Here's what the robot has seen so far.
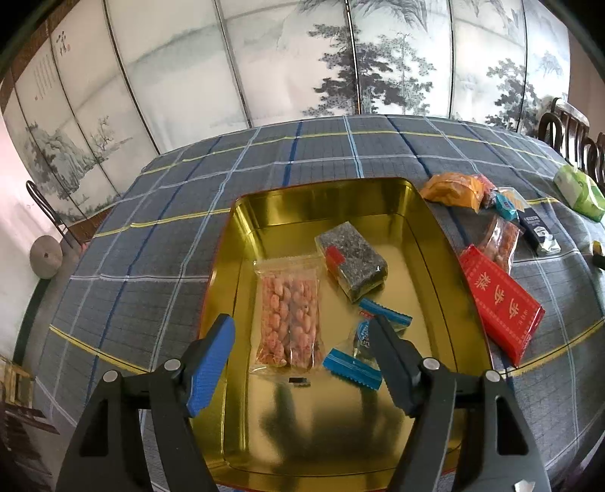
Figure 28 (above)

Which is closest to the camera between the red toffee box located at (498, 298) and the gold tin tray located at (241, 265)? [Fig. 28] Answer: the red toffee box
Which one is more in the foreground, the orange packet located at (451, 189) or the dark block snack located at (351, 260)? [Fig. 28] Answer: the dark block snack
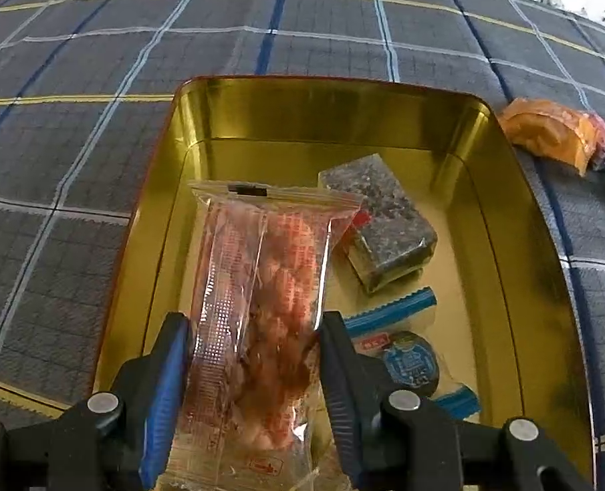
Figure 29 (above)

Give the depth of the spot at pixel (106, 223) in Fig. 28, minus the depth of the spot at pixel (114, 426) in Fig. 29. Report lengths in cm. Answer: 30.2 cm
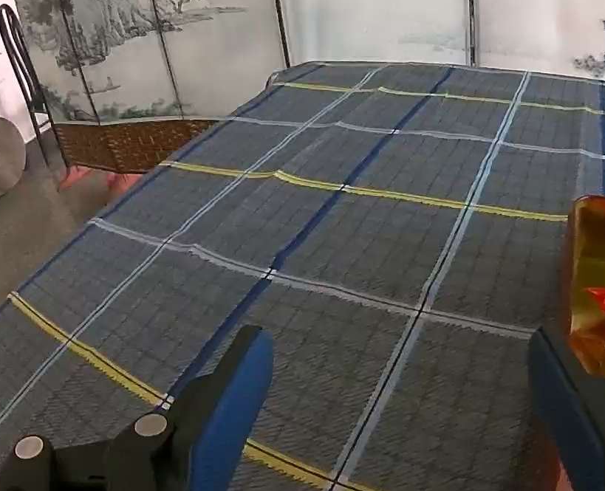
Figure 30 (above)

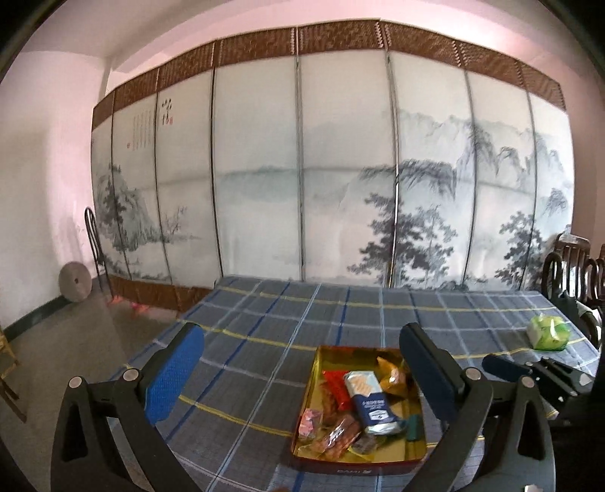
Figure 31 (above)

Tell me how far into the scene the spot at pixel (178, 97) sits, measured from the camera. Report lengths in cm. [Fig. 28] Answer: ~75.4 cm
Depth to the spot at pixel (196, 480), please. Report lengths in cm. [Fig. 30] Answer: ~7.1 cm
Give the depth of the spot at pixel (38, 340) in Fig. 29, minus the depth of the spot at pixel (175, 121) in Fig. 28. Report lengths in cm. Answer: -67.7 cm
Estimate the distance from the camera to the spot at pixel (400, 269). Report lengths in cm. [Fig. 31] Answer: ~116.3 cm
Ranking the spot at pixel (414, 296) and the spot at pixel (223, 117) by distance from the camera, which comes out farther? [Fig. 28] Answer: the spot at pixel (223, 117)
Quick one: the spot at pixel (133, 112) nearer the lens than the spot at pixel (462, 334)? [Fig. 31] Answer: no
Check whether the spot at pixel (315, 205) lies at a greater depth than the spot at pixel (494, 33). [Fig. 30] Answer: no
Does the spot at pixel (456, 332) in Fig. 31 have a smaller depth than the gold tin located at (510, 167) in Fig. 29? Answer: no
